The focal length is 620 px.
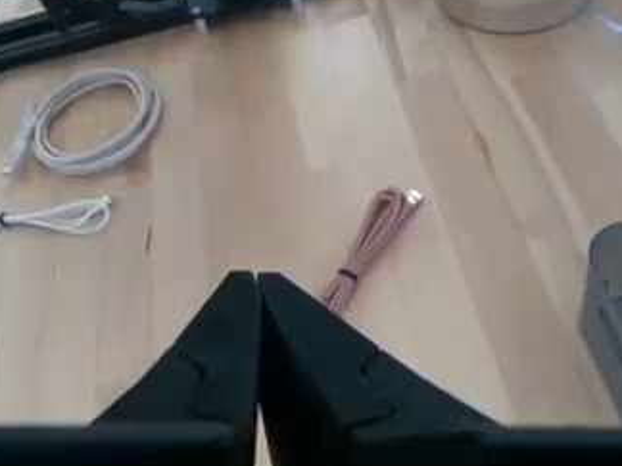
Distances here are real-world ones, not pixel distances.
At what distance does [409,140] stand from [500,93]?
91 mm

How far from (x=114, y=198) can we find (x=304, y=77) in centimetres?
21.9

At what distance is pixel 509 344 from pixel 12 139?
512 millimetres

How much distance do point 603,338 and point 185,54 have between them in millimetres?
467

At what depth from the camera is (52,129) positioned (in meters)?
0.621

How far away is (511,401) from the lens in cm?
42.5

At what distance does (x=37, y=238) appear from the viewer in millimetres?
542

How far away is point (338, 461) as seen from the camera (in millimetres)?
64

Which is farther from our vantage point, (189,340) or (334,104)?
(334,104)

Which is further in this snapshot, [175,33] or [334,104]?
[175,33]

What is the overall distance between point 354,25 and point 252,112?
0.147 m

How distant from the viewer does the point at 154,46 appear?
67.0 centimetres

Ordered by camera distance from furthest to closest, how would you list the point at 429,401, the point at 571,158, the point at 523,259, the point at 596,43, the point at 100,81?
the point at 100,81, the point at 596,43, the point at 571,158, the point at 523,259, the point at 429,401

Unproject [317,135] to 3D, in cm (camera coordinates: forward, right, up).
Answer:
(56.7, 0.4, 8.9)

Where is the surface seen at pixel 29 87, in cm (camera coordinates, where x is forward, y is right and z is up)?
(66.5, -32.4, 16.8)

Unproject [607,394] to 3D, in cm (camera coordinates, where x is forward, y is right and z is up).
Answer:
(42.2, 17.7, -9.7)

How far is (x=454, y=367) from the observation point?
17.36 inches

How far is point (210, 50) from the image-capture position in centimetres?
65.2

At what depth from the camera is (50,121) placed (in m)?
0.627

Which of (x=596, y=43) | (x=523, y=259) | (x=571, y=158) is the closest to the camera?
(x=523, y=259)

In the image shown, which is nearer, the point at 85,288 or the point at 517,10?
the point at 85,288

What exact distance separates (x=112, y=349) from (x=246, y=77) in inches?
11.96

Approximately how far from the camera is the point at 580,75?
56.4 centimetres
